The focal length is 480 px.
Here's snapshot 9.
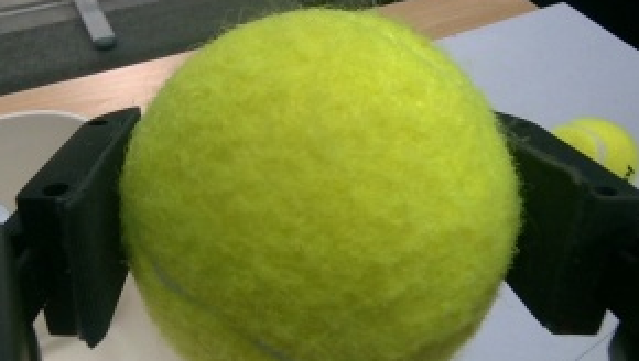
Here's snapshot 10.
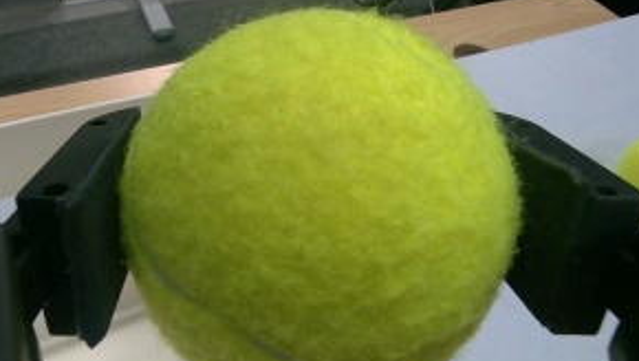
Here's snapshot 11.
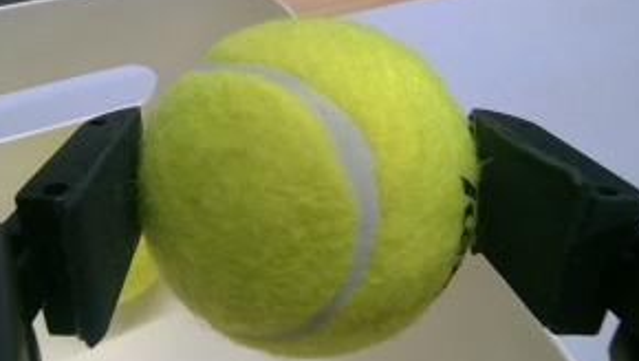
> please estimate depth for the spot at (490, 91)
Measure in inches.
15.9 inches.
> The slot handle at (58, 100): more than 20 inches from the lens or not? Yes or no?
No.
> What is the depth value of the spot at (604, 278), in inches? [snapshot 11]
3.3 inches.
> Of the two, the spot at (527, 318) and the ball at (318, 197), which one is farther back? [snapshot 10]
The spot at (527, 318).
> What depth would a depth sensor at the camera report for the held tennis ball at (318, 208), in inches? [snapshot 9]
2.0 inches.
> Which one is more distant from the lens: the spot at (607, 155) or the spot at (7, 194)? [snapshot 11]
The spot at (607, 155).
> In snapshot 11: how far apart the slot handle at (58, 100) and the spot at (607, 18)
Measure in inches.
20.3 inches.
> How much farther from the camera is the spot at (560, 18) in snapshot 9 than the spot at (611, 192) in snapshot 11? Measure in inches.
20.8 inches.
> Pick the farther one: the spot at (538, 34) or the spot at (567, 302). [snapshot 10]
The spot at (538, 34).
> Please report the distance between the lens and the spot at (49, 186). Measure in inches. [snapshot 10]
2.9 inches.
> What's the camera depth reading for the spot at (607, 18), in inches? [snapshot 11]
20.0 inches.
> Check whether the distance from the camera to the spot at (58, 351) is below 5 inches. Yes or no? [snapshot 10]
No.
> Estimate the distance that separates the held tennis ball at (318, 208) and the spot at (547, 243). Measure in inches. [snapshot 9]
2.2 inches.
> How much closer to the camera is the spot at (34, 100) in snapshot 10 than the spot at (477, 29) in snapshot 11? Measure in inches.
2.5 inches.
